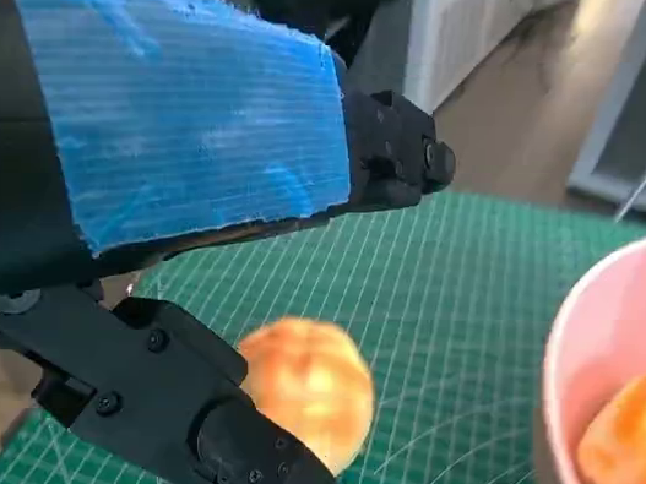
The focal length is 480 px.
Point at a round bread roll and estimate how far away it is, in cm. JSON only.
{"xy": [309, 381], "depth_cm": 20.4}
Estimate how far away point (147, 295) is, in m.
0.299
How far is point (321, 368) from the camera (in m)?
0.209
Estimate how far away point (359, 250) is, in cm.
33.3
